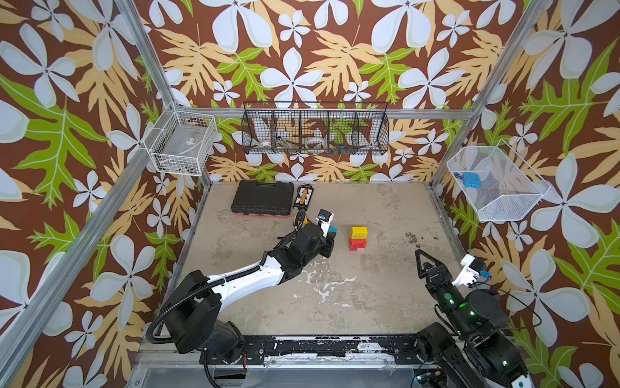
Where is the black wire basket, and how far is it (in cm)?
(301, 127), 98.7 cm
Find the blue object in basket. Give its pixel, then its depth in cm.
(470, 179), 87.8 cm
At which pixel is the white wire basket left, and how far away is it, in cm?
(180, 142), 86.9 cm
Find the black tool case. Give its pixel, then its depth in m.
(255, 198), 1.105 m
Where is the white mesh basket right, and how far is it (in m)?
(500, 185), 0.830 m
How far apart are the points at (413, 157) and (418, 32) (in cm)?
53.0
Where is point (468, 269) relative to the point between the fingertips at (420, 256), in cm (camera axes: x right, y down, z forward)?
7.7, 1.3, -8.5
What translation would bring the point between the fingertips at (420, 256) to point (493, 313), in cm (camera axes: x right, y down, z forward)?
4.8, 6.8, -20.5
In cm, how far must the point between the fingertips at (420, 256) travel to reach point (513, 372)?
28.8
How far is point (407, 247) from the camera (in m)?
1.004
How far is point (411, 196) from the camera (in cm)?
118.1
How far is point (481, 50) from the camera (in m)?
0.797
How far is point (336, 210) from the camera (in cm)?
111.0
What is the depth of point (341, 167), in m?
1.194
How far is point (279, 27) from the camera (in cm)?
73.6
